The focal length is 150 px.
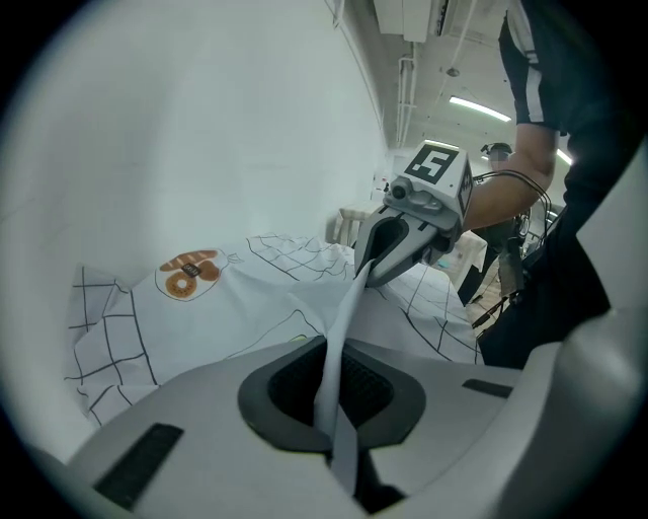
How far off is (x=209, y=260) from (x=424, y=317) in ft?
1.506

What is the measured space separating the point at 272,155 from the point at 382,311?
0.592m

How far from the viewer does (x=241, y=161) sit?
37.5 centimetres

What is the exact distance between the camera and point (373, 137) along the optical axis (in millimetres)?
1945

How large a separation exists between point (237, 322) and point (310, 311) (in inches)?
4.35

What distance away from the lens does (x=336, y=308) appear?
9.46 inches

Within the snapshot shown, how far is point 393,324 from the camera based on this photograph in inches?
7.80

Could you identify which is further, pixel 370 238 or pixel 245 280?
pixel 245 280

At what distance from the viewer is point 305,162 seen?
67.0 cm

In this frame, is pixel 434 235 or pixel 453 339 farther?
pixel 453 339

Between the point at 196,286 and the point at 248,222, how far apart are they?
28.9 centimetres

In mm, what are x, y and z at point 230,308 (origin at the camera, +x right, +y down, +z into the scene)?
(-147, 78, 217)

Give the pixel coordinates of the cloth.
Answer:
(339, 350)

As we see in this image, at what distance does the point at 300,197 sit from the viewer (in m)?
0.717

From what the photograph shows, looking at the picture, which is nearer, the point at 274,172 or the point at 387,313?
the point at 387,313

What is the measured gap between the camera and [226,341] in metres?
0.166

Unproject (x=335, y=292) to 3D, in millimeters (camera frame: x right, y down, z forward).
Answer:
(23, 60, 276)

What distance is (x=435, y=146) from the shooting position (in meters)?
0.130
